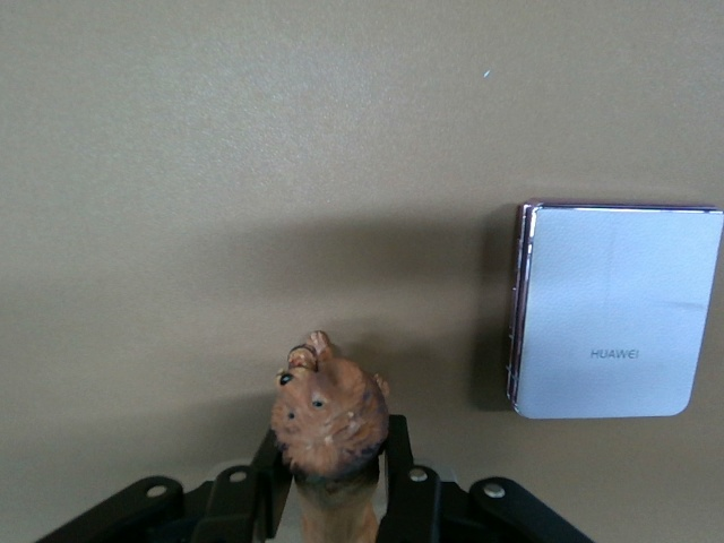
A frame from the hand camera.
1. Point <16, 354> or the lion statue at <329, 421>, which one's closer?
The lion statue at <329, 421>.
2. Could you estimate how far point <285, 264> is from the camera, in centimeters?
Approx. 17.6 centimeters.
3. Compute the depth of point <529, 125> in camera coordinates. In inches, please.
Approx. 6.5 inches.
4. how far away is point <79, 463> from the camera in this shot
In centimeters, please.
Approx. 19.3 centimeters.
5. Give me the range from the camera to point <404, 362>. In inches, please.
Approx. 7.3 inches.
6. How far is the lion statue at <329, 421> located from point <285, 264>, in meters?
Approx. 0.072 meters.
